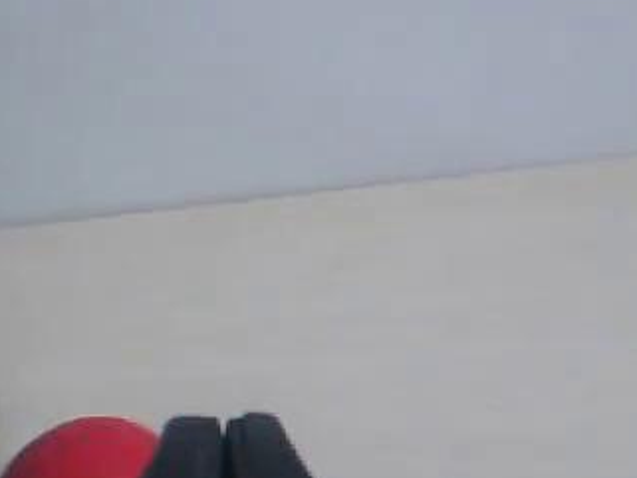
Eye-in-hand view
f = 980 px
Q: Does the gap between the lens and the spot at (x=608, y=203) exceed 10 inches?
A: Yes.
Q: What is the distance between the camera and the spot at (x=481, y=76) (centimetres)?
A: Around 61.3 centimetres.
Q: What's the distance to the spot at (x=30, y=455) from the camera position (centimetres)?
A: Around 41.1 centimetres.
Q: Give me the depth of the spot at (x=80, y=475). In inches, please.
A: Around 15.5 inches.
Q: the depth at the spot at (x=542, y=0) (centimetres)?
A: Around 58.0 centimetres.
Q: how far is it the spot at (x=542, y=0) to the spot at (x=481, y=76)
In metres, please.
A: Around 0.058 metres.
